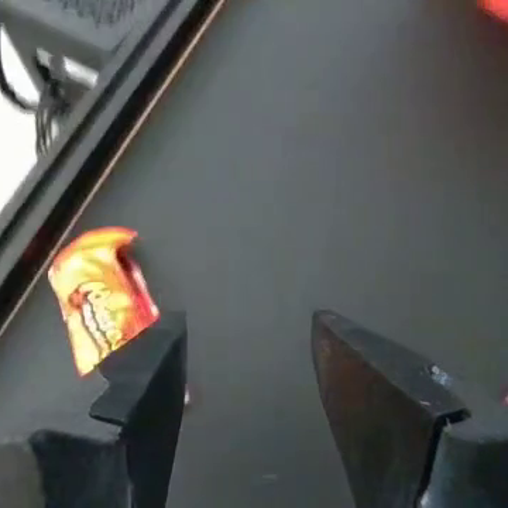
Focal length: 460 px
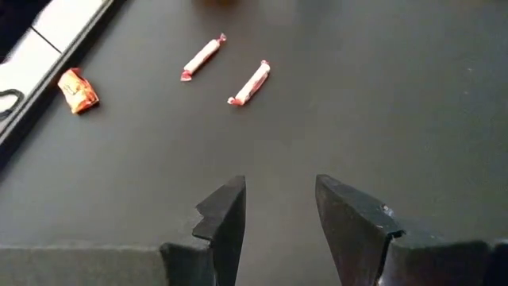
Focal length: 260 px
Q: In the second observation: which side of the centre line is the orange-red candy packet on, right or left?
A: left
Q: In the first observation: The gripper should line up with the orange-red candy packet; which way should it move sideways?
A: left
